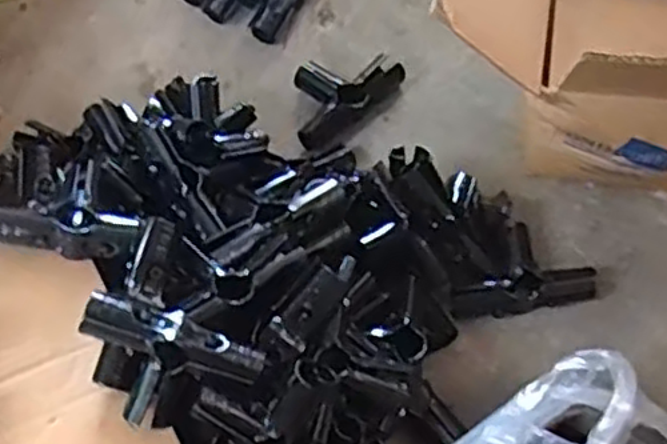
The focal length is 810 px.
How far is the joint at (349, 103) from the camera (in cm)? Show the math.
Edge pixels: (293, 79), (405, 79)
True span ≈ 12.0 cm
Apparent span = 405 - 293 = 112 px
Distance = focal length * true span / apparent span = 810 * 12.0 / 112 = 86.8 cm
